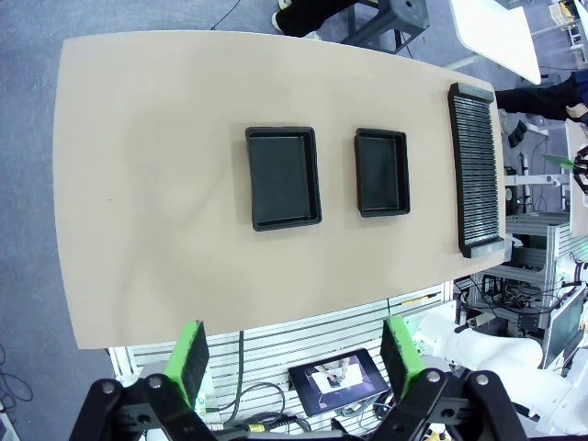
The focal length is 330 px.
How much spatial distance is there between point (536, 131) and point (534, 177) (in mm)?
1428

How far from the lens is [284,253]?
65.1 centimetres

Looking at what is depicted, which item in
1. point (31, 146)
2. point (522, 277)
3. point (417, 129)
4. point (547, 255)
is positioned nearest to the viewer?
point (417, 129)

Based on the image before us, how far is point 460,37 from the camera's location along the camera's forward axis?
83.8 centimetres

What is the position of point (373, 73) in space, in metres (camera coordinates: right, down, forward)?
(0.185, -0.352, 0.703)

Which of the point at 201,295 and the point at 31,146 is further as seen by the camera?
the point at 31,146

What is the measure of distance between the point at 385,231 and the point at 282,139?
314mm

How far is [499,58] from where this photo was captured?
0.918m

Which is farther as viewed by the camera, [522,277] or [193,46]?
[522,277]

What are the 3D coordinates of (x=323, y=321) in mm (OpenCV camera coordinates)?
(79, 257, 855)

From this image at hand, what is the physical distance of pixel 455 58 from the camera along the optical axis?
2.046 m

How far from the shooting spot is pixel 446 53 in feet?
6.593

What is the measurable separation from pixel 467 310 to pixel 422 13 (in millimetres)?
1917

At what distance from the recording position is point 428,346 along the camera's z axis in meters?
0.910

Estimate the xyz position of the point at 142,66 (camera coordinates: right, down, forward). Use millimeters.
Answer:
(-280, -292, 519)

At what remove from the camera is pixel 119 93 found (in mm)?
509

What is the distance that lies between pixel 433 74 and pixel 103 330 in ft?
3.219

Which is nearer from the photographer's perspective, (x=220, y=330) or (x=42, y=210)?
(x=220, y=330)

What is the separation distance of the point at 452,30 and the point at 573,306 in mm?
2143

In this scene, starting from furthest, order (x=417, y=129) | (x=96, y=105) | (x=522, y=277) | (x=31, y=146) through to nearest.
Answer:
(x=522, y=277) > (x=31, y=146) > (x=417, y=129) > (x=96, y=105)

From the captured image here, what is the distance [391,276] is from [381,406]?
511 millimetres

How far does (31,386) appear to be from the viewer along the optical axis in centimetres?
112.2

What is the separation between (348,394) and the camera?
773 millimetres
